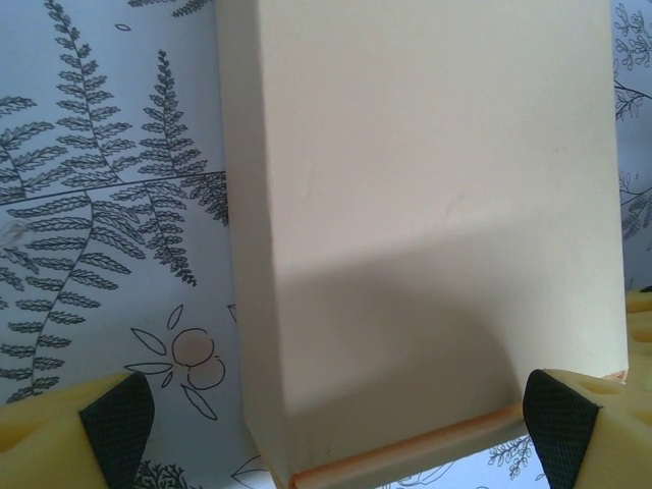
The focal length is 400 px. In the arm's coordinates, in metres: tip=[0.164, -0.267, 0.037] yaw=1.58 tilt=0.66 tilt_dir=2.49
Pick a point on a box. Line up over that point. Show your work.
Box: pixel (428, 204)
Where the gripper would land: (337, 390)
Error right in the image ≈ 0.015 m
Error up in the image ≈ 0.042 m
Image right, in the arm's axes = (cos(yaw), sin(yaw)) = (cos(1.58), sin(1.58)) = (-0.009, 1.000)
Image up, in the arm's axes = (-sin(yaw), cos(yaw)) = (-1.000, -0.009)
Move = error right × image right + error up × image up = 0.015 × (-0.009, 1.000) + 0.042 × (-1.000, -0.009) = (-0.042, 0.015) m
Goal = tip + move = (0.164, -0.267) + (-0.042, 0.015) = (0.122, -0.252) m
Length of the move = √((-0.042)² + 0.015²) = 0.045 m
Lined up before the move (within 0.02 m)? 0.045 ≥ 0.02, so no
